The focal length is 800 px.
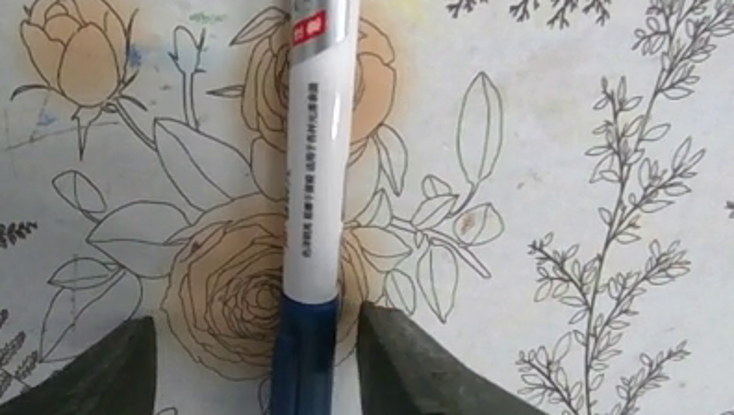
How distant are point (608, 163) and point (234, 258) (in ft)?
0.235

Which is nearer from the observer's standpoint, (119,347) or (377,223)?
(119,347)

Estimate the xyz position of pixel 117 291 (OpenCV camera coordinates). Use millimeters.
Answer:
(-46, 15, 141)

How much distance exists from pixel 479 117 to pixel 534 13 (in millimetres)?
19

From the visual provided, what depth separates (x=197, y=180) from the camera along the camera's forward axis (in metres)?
0.136

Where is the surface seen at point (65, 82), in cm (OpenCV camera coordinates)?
(-4.8, -2.0, 12.3)

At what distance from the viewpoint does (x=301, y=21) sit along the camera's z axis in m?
0.123

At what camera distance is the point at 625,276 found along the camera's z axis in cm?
16.7

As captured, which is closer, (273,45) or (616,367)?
(273,45)

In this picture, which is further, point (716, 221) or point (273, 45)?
point (716, 221)

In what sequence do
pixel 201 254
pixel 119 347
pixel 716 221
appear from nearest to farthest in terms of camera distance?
1. pixel 119 347
2. pixel 201 254
3. pixel 716 221

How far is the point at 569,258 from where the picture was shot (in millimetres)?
162

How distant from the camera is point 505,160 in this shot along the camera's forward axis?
0.149 metres

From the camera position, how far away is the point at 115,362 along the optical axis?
116mm

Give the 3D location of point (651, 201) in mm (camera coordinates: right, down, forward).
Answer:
(54, -1, 161)

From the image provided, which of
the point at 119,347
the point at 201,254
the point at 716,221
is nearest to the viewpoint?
the point at 119,347

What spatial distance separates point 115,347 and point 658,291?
0.112 meters

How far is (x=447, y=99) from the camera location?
141 mm

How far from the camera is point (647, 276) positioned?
169 millimetres

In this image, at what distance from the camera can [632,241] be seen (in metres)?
0.164

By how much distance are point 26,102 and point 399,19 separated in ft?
0.204
